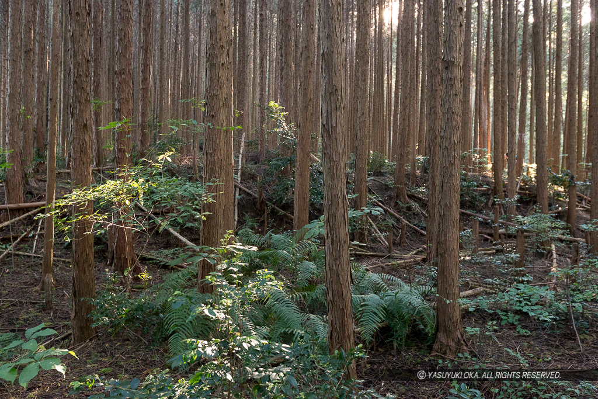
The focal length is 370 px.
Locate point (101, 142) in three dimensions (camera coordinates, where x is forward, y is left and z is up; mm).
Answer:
(11242, 5928, 1721)

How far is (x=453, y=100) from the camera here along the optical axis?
4414mm

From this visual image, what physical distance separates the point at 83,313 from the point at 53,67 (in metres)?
3.70

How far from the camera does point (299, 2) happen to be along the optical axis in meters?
19.2

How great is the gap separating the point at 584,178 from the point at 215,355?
59.1ft

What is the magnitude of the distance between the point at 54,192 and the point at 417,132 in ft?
56.1

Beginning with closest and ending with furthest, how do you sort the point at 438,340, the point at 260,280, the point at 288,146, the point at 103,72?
the point at 260,280, the point at 438,340, the point at 288,146, the point at 103,72

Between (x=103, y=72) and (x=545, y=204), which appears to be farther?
(x=103, y=72)

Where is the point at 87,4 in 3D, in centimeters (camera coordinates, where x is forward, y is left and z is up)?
(459, 260, 239)

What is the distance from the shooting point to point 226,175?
5176 mm

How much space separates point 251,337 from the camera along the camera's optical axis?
8.78ft

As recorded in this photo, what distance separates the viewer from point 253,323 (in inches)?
165

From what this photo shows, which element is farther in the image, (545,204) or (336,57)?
(545,204)

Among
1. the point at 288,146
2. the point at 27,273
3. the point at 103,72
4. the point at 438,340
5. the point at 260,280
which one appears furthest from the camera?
the point at 103,72

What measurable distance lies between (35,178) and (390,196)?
34.5ft

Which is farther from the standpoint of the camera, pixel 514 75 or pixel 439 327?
pixel 514 75

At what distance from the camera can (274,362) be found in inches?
153

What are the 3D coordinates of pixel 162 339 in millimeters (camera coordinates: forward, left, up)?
(4816, 1765, -1806)

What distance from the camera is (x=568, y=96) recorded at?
13312 mm

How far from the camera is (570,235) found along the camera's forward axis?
10297 millimetres

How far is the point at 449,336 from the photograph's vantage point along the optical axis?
4500mm

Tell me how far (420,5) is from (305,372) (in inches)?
792

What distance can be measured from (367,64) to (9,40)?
8216 mm
